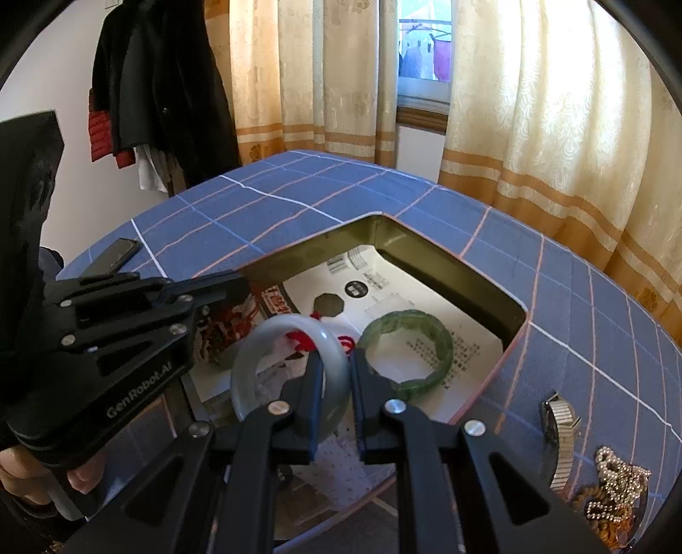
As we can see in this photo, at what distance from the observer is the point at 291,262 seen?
0.193 metres

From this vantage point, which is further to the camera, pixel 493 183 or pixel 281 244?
pixel 493 183

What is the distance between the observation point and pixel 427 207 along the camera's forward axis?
31.5 cm

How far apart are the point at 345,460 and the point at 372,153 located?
756mm

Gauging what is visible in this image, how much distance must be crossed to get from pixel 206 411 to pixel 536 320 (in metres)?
0.271

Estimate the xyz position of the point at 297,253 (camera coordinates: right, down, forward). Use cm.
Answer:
(-2.6, -2.8, 19.0)

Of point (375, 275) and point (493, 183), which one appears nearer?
point (375, 275)

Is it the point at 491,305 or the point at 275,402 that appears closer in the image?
the point at 275,402

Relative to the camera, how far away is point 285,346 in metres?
0.172

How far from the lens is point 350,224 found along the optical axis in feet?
0.665

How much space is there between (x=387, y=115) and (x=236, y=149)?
0.636 metres

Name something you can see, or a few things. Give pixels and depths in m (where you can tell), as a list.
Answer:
- pale white jade bangle (260, 362)
- red-corded charm (305, 341)
- metal watch (560, 426)
- green bangle (406, 347)
- open metal tin (448, 272): 0.182 m

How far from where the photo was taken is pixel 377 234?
228 mm

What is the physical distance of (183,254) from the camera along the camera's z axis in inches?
9.94

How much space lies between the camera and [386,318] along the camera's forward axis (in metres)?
0.173

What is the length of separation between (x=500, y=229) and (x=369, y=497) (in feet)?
1.081

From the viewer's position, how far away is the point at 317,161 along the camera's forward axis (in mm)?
454

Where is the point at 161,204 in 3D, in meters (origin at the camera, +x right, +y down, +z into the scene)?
(-0.295, -0.150, 0.362)
